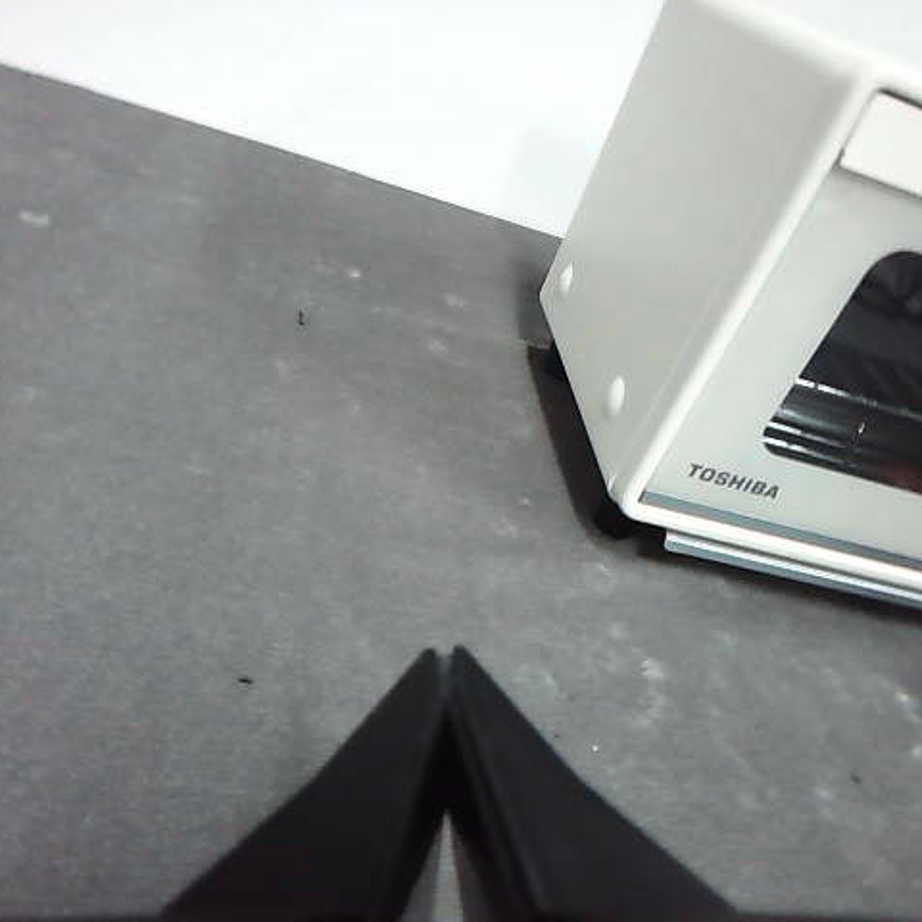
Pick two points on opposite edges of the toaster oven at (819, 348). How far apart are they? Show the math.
Actual size ≈ 20.2 cm
Opposite edges: (768, 570), (887, 58)
Size in the image = √((887 - 768)² + (570 - 58)²) = 526 px
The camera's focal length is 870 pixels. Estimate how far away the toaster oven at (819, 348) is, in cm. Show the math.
Distance = focal length × actual size / size in the image = 870 × 20.2 / 526 = 33.4 cm
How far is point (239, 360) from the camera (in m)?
0.408
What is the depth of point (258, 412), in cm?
37.8
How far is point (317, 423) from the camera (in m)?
0.387
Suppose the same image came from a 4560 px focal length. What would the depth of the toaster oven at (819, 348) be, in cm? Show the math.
Distance = focal length × actual size / size in the image = 4560 × 20.2 / 526 = 175.1 cm
